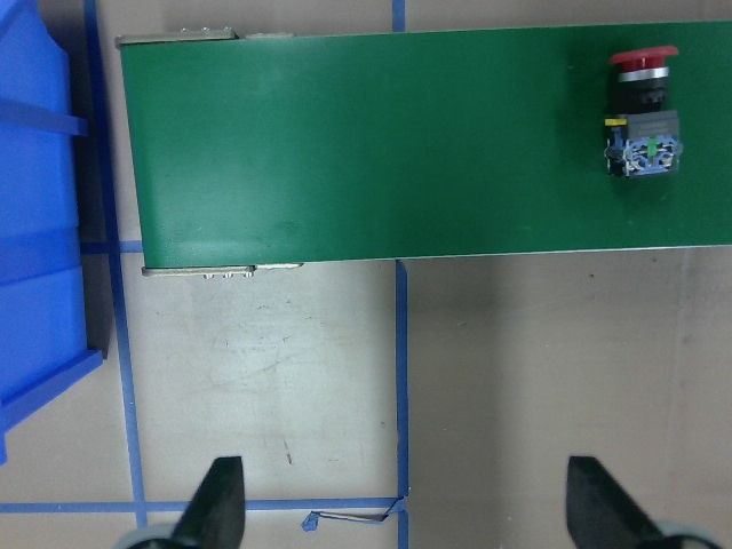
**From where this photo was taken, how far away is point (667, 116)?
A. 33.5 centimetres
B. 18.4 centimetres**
A.

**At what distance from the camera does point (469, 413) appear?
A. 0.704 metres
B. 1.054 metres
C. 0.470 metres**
C.

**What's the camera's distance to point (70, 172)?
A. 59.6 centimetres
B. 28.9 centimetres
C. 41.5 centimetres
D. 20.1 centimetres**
C.

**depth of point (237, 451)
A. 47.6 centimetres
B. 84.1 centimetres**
A.

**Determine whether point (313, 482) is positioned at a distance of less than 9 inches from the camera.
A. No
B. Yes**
A.

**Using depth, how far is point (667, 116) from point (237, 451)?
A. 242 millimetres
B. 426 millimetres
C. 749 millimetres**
B.

